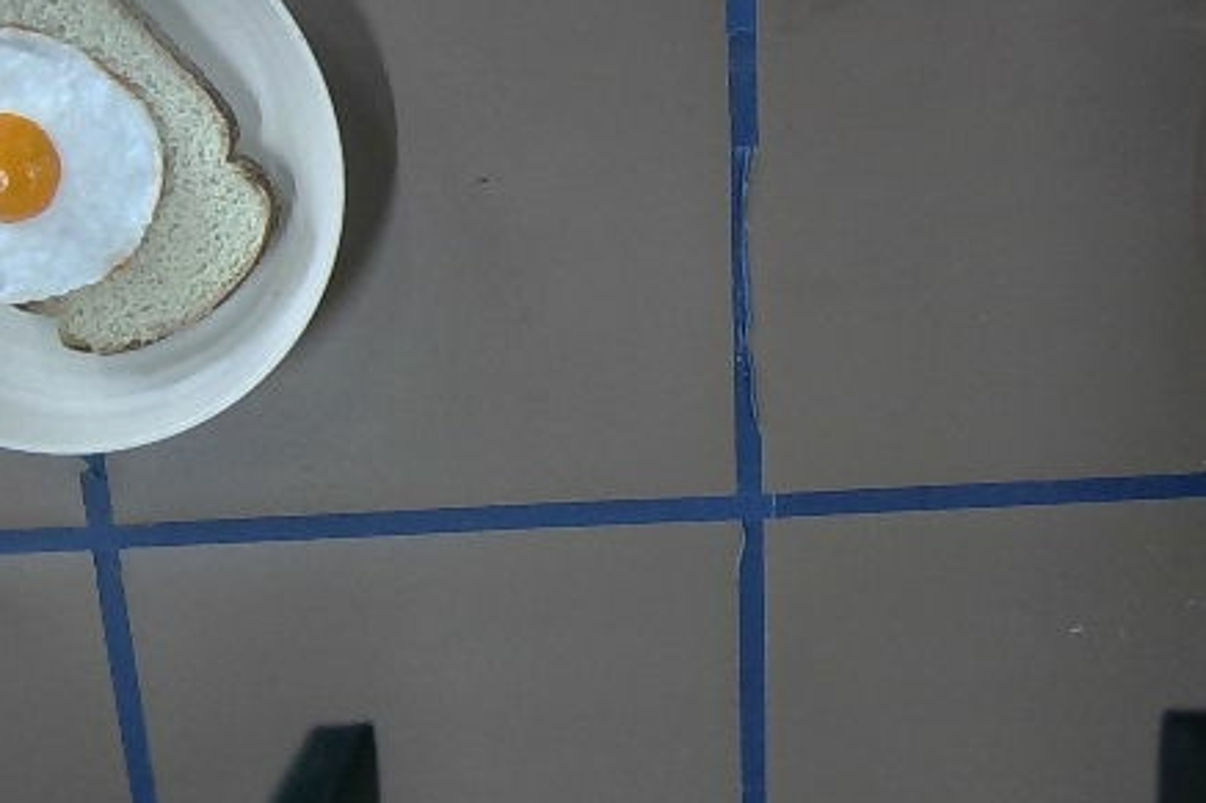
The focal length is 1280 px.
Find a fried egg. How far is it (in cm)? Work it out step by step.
Pixel: (17, 161)
Edges: (17, 28), (17, 302)
Size in pixels = 302 − 28 = 274 px
True size ≈ 9.1 cm
Distance from the camera = focal length × true size / size in pixels = 1280 × 9.1 / 274 = 42.5 cm
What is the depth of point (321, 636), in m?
0.494
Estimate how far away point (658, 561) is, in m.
0.489
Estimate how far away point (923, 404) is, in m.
0.476
